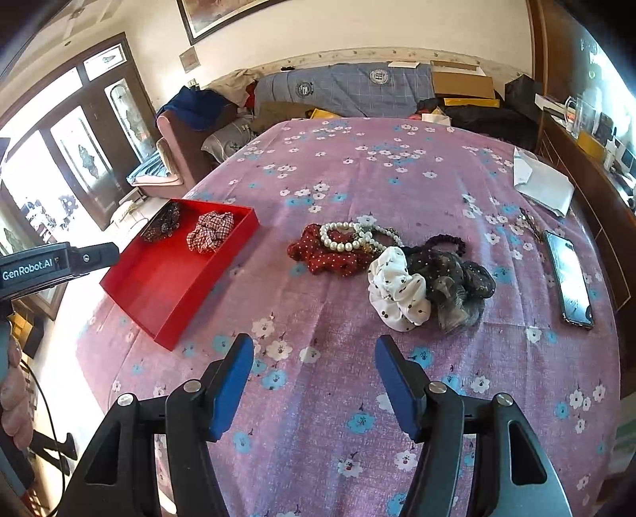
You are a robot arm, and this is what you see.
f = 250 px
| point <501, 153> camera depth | 406 millimetres |
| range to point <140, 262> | 382 millimetres |
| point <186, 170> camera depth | 1660 millimetres |
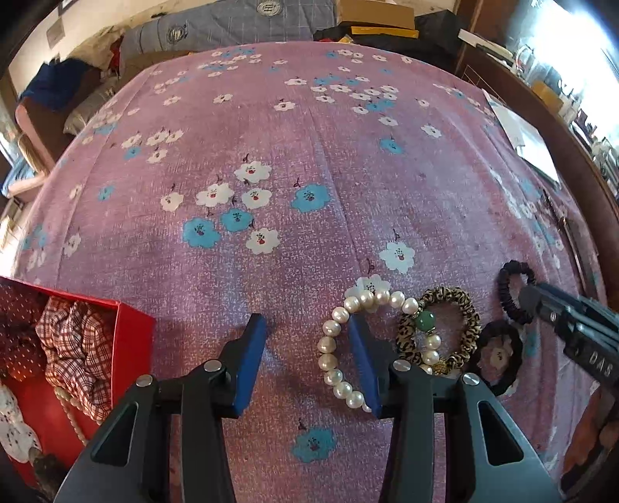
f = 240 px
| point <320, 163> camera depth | 177 millimetres |
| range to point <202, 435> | 44 millimetres |
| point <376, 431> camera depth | 102 millimetres |
